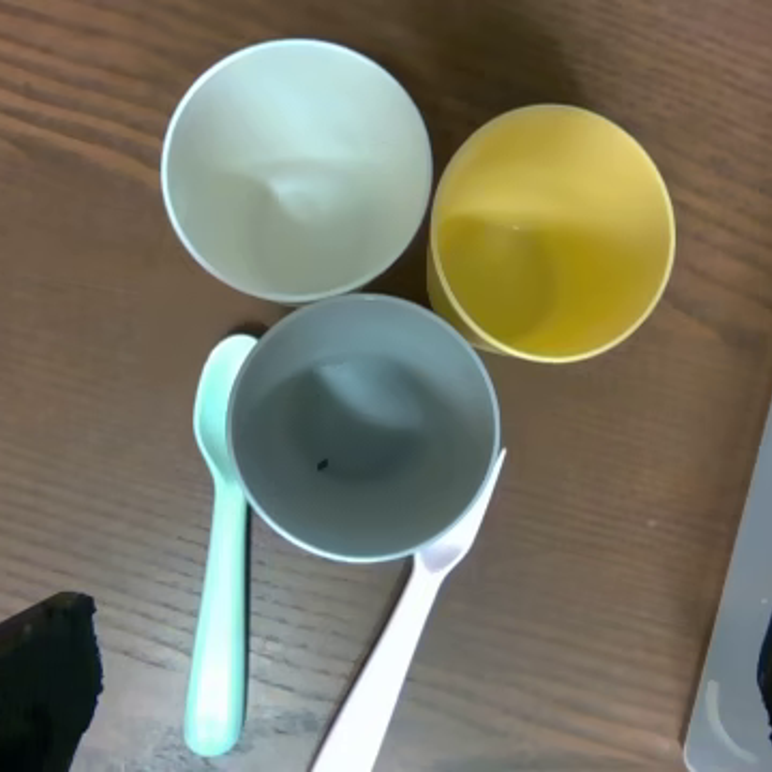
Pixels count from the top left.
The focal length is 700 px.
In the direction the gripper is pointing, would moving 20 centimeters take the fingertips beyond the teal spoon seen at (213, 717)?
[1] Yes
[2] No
1
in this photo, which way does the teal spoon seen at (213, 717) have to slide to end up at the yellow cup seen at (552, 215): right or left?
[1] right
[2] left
1
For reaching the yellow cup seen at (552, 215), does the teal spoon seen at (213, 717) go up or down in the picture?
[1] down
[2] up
2
